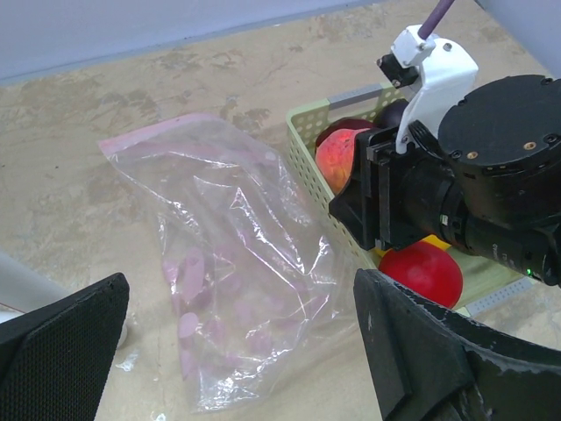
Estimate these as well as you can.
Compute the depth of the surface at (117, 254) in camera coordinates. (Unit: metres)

About 0.441 metres.

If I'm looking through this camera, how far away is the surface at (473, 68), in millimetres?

Maybe 256 millimetres.

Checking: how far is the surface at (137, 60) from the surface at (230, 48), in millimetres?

Approximately 152 millimetres.

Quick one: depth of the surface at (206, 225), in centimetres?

Depth: 47.0 centimetres.

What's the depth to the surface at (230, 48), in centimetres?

Looks like 62.7 centimetres.

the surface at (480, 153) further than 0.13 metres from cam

yes

